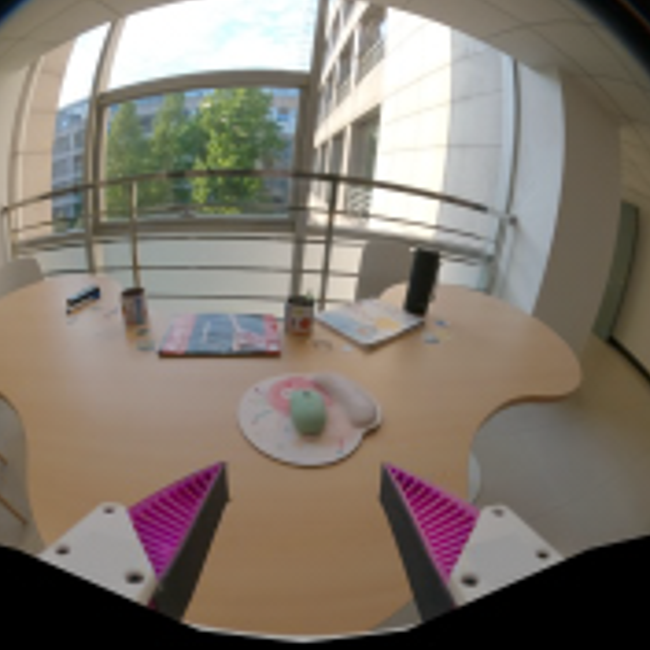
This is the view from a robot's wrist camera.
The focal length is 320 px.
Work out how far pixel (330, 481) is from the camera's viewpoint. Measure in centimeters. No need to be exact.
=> 42 centimeters
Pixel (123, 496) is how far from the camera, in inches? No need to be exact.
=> 13 inches
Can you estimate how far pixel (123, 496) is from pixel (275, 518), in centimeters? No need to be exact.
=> 21 centimeters
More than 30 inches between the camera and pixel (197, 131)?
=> Yes
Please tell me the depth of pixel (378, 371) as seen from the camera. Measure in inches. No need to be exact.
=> 27 inches
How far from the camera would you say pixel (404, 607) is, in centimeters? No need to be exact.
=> 25 centimeters
